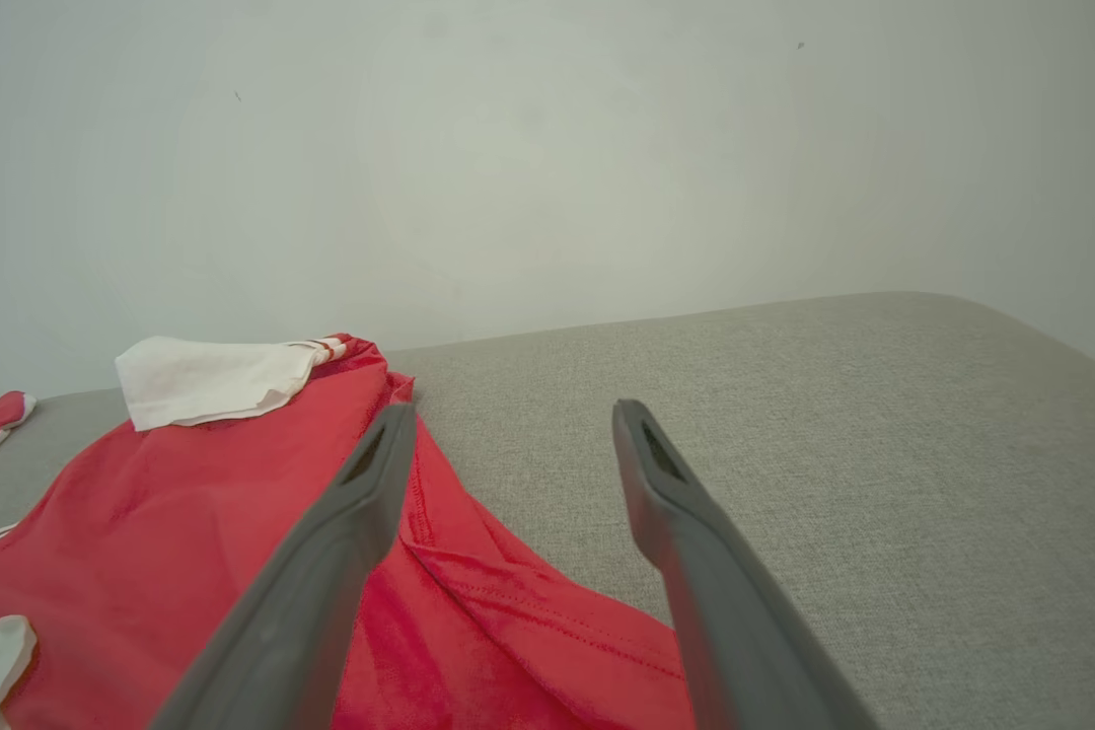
Estimate the actual length of the garment at (194,383). [inches] Answer: 5.0
Is the garment at (194,383) nearer the camera than the red cloth at (492,647), or is it the reverse? Answer: red cloth
Between the garment at (194,383) and the red cloth at (492,647), how far is it? [inches] Answer: 11.0
